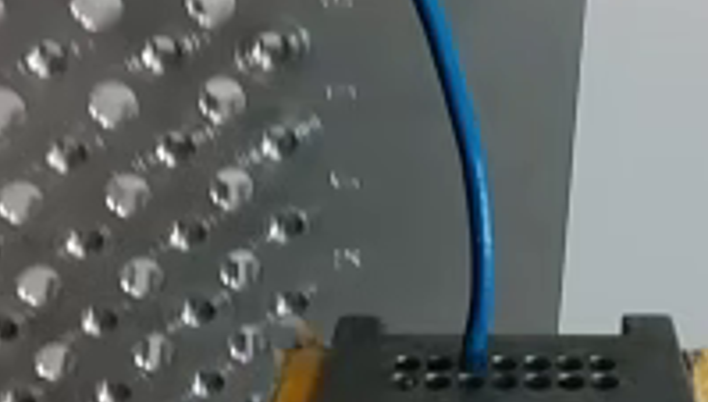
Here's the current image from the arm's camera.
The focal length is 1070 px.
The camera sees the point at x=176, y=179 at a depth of 8.7 in.
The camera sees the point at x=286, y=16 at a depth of 8.1 in.
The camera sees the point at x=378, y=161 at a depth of 8.8 in.
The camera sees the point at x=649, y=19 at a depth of 33.7 in.
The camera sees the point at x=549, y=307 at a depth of 9.7 in.
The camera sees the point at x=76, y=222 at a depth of 8.8 in.
